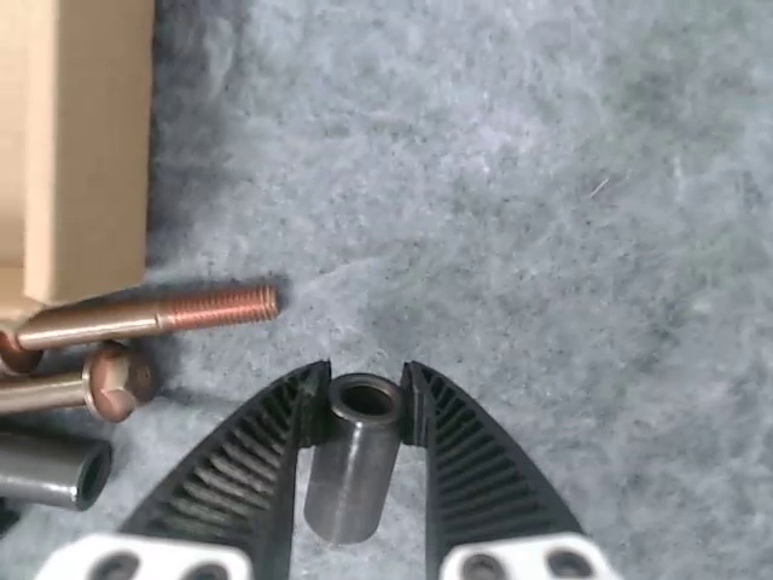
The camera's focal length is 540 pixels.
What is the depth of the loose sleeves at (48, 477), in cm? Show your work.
Actual size ~ 1.7 cm
Edge pixels: (44, 504), (57, 434)
Size in the image = sqrt((57 - 44)**2 + (504 - 434)**2) = 71 px
Depth = focal length * actual size / size in the image = 540 * 1.7 / 71 = 12.9 cm
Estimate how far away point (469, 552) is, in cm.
7.5
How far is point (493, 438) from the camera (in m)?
0.10
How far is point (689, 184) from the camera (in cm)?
14.0
